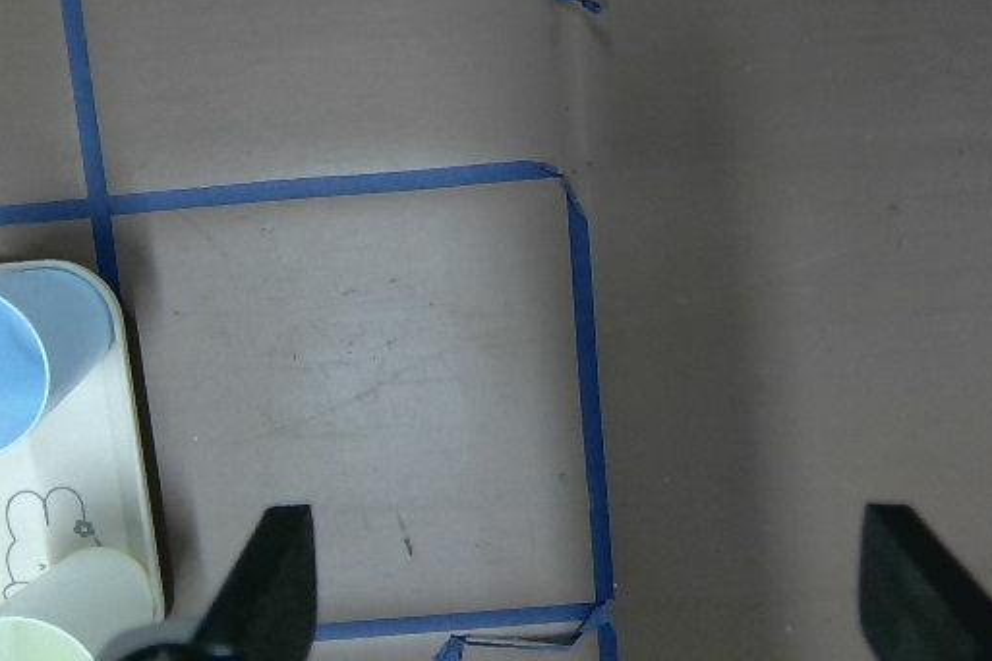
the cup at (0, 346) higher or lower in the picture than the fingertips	higher
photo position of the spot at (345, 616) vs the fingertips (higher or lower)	lower
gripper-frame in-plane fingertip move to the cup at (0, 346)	left: 28 centimeters, then down: 5 centimeters
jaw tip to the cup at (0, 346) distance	40 centimeters
